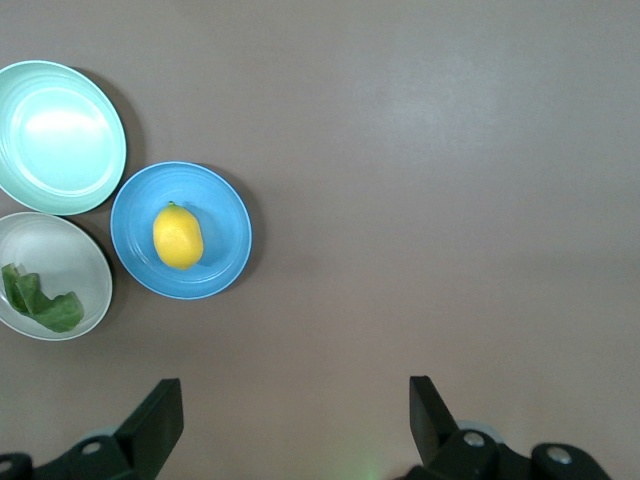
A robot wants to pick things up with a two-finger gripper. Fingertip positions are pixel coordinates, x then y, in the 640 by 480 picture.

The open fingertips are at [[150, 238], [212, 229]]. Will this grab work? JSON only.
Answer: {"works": true}

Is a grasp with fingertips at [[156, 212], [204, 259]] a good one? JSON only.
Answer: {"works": true}

